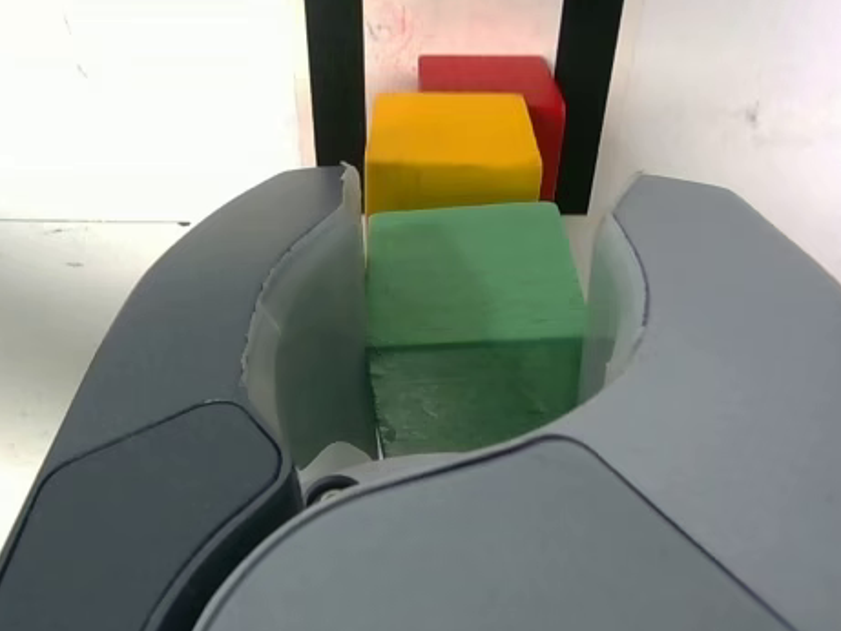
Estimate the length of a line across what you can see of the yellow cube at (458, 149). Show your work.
True size: about 4.0 cm
Opposite edges: (366, 154), (537, 146)
Apparent size = sqrt((537 - 366)^2 + (154 - 146)^2) = 171 px
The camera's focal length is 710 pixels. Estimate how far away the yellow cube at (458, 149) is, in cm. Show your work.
Distance from the camera = focal length * true size / apparent size = 710 * 4.0 / 171 = 16.6 cm
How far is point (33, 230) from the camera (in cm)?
27.7
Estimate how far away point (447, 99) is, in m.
0.19
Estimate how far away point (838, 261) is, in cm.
26.2
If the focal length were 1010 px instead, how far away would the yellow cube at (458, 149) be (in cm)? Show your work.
Distance from the camera = focal length * true size / apparent size = 1010 * 4.0 / 171 = 23.6 cm
